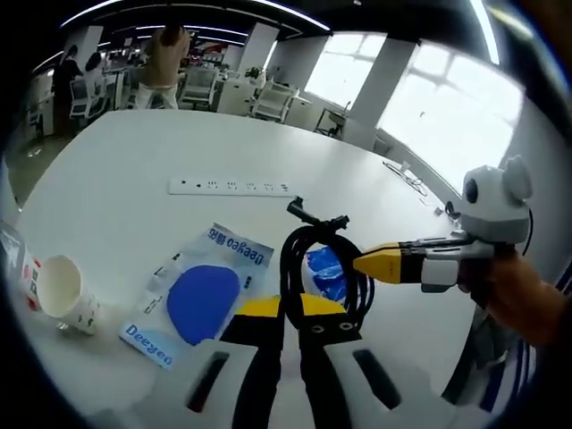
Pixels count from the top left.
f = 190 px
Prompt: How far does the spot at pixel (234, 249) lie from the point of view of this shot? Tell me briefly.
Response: The distance between the lens and the spot at pixel (234, 249) is 9.8in.

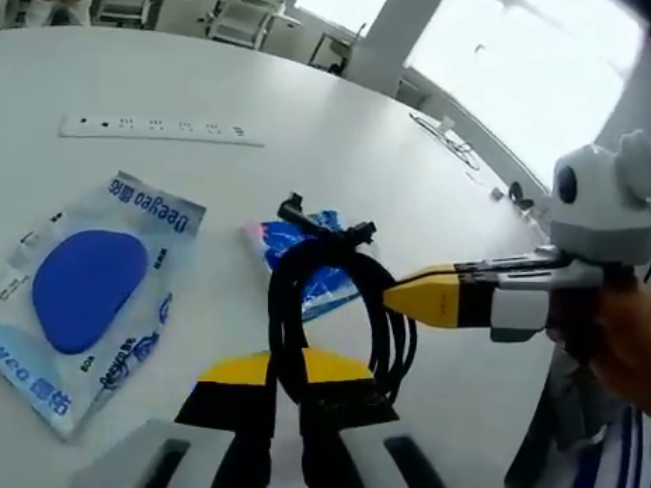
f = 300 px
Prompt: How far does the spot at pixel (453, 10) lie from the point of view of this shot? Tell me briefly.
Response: The distance between the lens and the spot at pixel (453, 10) is 72.3in.

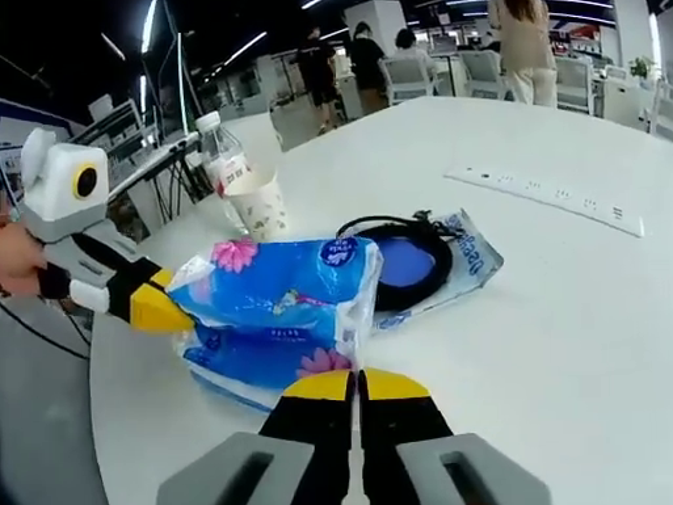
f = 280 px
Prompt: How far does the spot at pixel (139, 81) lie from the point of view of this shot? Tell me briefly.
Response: The distance between the lens and the spot at pixel (139, 81) is 121.7in.

